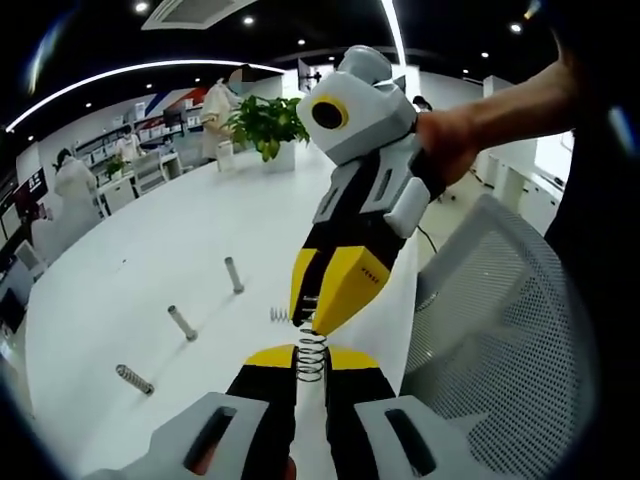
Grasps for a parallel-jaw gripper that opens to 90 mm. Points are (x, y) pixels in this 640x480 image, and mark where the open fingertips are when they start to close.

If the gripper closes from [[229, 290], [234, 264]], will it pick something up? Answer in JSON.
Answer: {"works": true}

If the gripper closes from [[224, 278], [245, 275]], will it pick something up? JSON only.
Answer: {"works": true}

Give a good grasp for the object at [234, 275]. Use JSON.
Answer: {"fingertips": [[228, 290], [240, 264]]}

